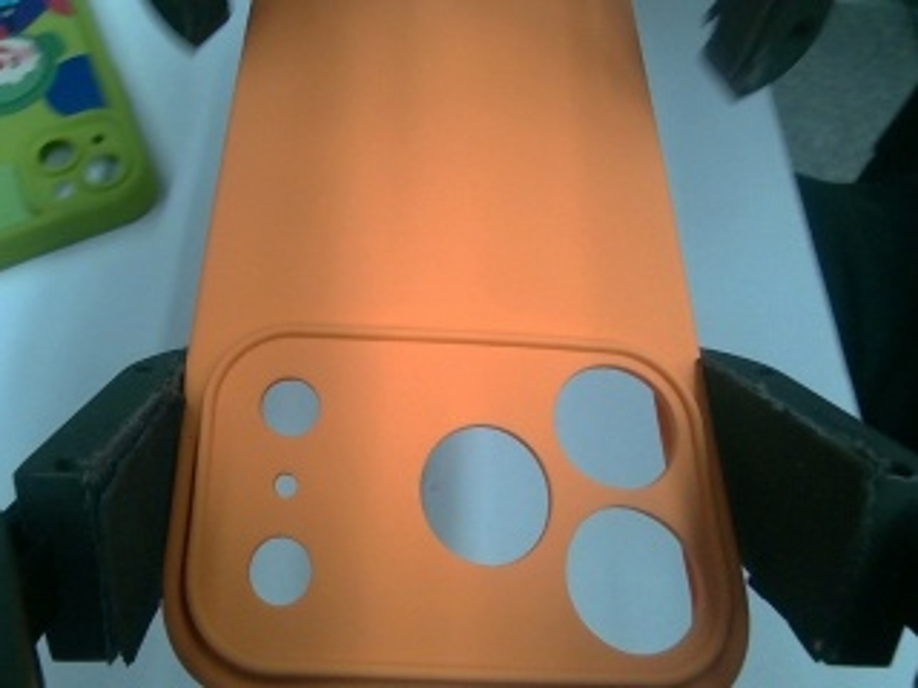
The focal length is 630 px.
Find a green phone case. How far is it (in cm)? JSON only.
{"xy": [30, 176], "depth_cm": 20.4}
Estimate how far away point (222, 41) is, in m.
0.24
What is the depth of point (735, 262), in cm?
21.2
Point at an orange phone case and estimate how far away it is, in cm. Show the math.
Location: (443, 262)
Edges: (193, 342), (695, 342)
Size in the image = 695 - 193 = 502 px
True size ~ 6.8 cm
Distance from the camera = focal length * true size / size in the image = 630 * 6.8 / 502 = 8.5 cm
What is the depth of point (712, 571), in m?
0.08
